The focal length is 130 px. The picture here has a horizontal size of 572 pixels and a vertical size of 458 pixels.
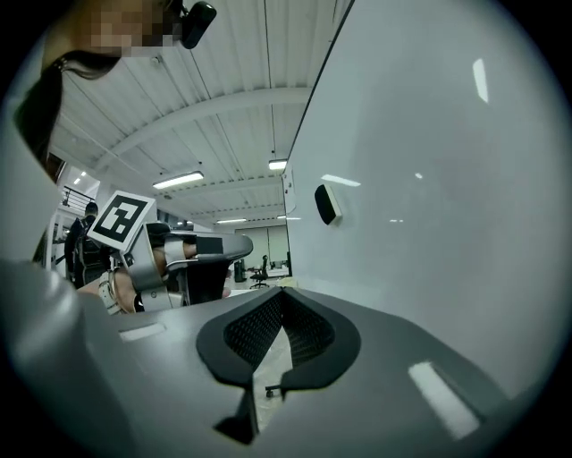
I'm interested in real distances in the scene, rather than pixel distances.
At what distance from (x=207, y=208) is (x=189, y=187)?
1055 millimetres

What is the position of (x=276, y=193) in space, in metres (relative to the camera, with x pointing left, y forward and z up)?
(0.272, 3.318, 0.782)

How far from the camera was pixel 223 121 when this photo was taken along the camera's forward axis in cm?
137.6

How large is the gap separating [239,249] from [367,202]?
233 mm

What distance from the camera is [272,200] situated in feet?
12.123

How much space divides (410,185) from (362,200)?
0.103 m

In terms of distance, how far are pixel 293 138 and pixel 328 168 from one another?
73.82 inches

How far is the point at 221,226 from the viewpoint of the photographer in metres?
4.125

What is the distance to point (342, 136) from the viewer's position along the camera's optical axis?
27.2 cm

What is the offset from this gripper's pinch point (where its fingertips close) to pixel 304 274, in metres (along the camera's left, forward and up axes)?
(-0.085, 0.493, -0.176)

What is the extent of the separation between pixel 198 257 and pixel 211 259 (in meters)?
0.014

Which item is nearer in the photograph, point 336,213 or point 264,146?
point 336,213

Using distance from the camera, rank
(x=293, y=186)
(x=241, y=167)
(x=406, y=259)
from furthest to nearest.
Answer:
(x=241, y=167), (x=293, y=186), (x=406, y=259)

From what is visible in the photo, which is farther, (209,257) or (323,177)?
(323,177)

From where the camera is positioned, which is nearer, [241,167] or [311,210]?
[311,210]

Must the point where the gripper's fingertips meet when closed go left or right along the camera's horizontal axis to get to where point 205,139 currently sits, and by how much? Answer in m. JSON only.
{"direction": "left", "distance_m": 1.187}

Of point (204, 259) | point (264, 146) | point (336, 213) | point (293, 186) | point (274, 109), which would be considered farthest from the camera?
point (264, 146)

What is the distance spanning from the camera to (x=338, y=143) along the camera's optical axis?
294 mm

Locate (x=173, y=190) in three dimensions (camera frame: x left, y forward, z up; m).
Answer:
(2.712, 2.603, 0.828)

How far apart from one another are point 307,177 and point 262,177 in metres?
2.520

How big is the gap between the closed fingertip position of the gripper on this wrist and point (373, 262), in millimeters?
203

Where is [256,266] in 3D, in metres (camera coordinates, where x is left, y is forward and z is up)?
(0.967, 3.986, -1.273)

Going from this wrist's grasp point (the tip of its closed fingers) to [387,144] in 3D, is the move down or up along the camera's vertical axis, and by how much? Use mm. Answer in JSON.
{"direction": "up", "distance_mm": 181}

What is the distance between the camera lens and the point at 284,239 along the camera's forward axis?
4.055 metres

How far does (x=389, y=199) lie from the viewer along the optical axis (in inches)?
7.21

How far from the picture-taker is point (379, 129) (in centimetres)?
17.3

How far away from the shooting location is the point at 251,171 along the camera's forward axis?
2.529 meters
